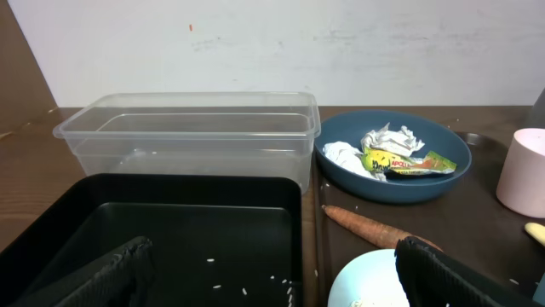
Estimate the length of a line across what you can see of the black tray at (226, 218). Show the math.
True size ≈ 27.1 cm
Opposite edges: (16, 240), (301, 240)
Size in pixels = 301 − 16 = 285 px
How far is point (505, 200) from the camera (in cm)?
32.7
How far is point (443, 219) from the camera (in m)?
0.317
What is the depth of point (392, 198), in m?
0.321
